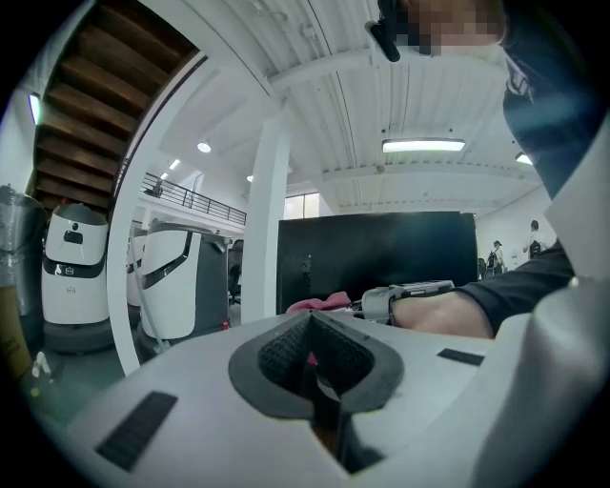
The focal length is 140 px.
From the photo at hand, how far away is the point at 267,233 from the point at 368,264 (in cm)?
91.3

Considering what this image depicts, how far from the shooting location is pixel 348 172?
2.532 m

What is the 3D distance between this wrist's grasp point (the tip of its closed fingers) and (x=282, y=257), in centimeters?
17.4

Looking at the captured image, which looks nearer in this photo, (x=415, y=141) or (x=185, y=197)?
(x=415, y=141)

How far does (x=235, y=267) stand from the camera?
2.027 meters

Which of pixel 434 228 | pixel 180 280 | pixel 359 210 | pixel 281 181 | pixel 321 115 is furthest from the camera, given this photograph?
pixel 359 210

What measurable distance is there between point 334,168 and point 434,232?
109.62 inches

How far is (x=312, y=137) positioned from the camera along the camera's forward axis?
6.176 feet

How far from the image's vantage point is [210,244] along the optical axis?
1.041 m

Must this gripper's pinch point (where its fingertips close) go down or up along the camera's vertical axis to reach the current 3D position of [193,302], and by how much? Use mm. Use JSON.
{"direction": "down", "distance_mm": 409}

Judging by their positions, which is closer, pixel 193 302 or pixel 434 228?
pixel 434 228

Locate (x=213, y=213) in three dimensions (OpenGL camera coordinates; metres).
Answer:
(-4.445, 1.312, -6.140)

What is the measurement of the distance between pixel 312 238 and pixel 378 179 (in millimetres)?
3299

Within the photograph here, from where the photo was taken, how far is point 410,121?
1310 mm

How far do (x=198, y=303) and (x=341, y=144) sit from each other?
2630 millimetres

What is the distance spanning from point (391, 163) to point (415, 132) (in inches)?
31.05

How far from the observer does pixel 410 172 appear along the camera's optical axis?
2111 millimetres

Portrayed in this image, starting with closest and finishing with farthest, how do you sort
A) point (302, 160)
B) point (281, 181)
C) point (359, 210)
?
point (281, 181)
point (302, 160)
point (359, 210)

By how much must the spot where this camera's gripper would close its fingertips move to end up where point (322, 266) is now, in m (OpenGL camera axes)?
(0.019, 0.008, -0.140)

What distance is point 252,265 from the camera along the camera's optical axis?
1.065 metres

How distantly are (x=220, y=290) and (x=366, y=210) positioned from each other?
4242 mm

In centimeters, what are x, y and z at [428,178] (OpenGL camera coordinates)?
(265.0, 135.3, -246.4)

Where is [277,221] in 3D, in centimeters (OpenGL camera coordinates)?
(-24.1, 15.5, -116.6)

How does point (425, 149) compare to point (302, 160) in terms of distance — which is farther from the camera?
point (302, 160)

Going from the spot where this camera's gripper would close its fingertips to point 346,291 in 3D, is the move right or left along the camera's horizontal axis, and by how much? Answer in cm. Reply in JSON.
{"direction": "right", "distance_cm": 5.9}

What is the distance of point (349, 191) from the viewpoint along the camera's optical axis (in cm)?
346.2

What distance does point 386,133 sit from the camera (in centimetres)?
161.6
